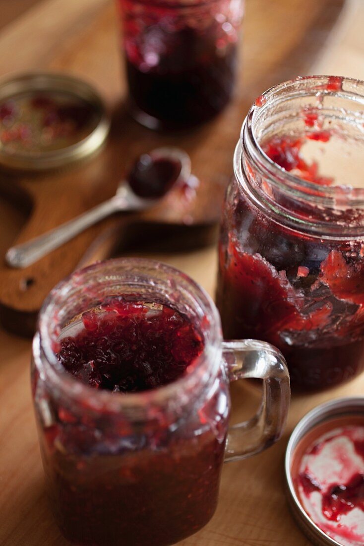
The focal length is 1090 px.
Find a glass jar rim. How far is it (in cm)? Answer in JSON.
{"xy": [128, 398], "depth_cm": 40.4}
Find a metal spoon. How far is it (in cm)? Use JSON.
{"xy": [123, 200], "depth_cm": 60.5}
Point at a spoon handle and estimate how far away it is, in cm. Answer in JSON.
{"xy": [59, 235], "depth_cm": 58.8}
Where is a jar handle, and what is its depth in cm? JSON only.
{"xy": [272, 397], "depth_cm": 47.2}
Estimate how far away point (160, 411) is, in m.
0.411
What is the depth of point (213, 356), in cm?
42.5
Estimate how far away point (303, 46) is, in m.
0.707
